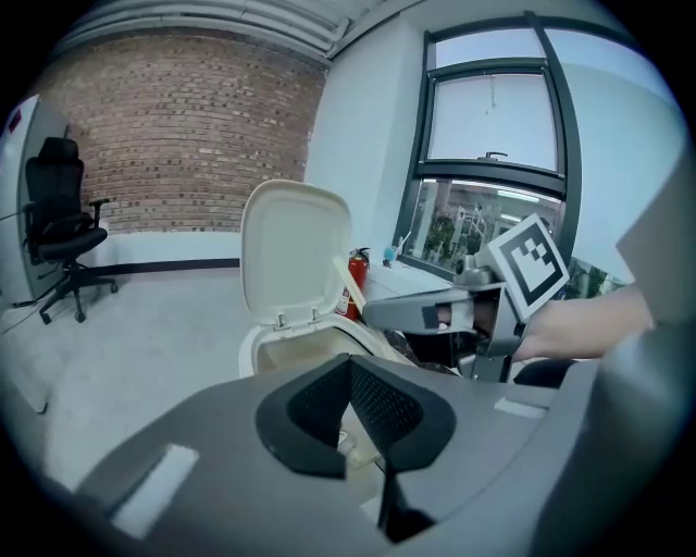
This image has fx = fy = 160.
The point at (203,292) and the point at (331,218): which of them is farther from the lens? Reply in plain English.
Depth comparison of the point at (203,292) and the point at (331,218): the farther is the point at (203,292).
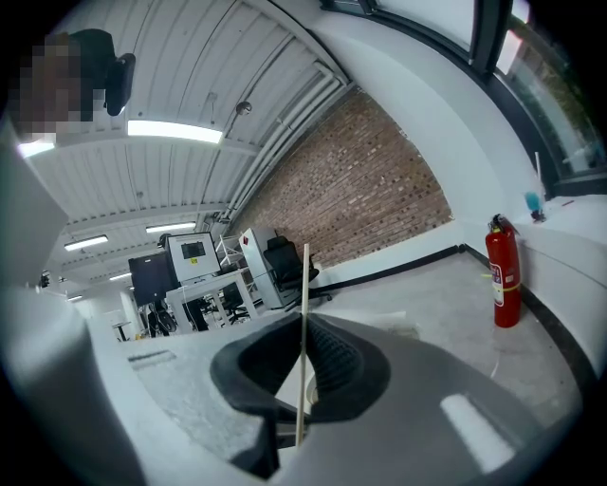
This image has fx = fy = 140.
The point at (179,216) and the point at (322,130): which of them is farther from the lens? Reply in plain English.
Depth comparison of the point at (179,216) and the point at (322,130): the farther is the point at (179,216).
